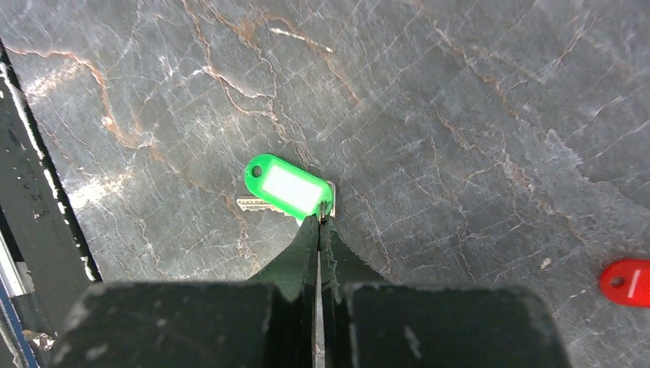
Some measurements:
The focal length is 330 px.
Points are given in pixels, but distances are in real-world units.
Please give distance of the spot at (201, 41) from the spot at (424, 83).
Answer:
That's roughly 11.3 cm.
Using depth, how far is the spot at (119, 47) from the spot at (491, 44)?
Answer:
Roughly 18.7 cm in a straight line.
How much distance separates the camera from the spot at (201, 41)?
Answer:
Around 16.9 cm.
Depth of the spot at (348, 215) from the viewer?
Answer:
Roughly 16.4 cm from the viewpoint.
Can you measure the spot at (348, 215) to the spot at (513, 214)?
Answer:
My estimate is 7.6 cm.
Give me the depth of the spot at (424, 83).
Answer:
Estimated at 15.3 cm.
